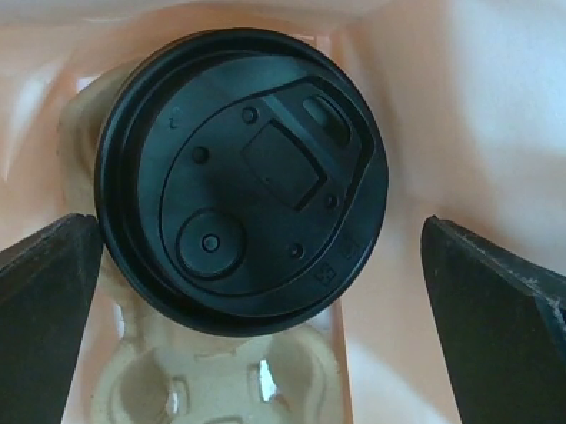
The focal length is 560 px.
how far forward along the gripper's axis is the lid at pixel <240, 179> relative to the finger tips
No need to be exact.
1 cm.
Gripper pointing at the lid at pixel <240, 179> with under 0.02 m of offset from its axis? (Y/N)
Y.
